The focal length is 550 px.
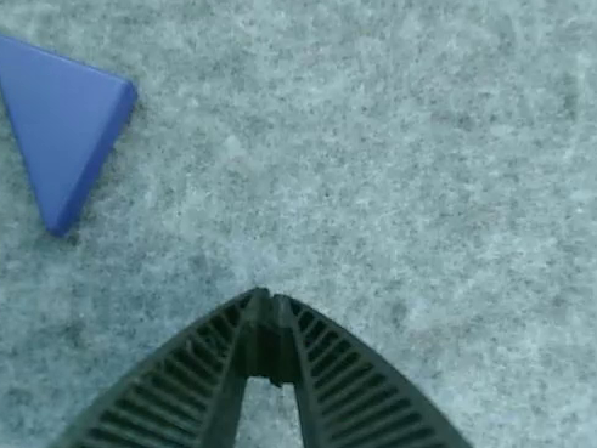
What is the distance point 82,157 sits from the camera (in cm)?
14.6

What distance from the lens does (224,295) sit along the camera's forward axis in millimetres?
145

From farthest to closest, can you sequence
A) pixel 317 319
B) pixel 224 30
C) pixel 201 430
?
1. pixel 224 30
2. pixel 317 319
3. pixel 201 430

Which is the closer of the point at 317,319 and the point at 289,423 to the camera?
the point at 317,319

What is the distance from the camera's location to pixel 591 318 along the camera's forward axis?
0.141 m

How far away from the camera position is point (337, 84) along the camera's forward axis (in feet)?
0.513

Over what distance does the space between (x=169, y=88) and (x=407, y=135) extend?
70 millimetres

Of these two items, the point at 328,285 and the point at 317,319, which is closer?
the point at 317,319

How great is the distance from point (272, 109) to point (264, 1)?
1.38 inches

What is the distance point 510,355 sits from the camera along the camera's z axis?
0.459ft

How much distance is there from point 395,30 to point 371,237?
6.2 centimetres

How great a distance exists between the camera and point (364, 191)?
15.0cm

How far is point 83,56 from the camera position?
16.2cm

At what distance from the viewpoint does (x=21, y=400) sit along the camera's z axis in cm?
14.3

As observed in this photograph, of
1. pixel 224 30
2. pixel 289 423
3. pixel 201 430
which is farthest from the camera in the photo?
pixel 224 30

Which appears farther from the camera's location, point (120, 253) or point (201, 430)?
point (120, 253)

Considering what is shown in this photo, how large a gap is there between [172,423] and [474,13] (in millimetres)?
137

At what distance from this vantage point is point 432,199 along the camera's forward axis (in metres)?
0.149

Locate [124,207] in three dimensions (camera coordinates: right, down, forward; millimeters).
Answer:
(-48, -5, 152)

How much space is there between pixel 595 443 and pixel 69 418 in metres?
0.130

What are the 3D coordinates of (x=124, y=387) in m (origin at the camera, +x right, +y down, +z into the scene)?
(-0.029, 0.027, 0.092)

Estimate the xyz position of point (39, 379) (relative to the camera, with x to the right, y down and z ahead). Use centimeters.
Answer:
(-6.6, 4.0, 14.4)
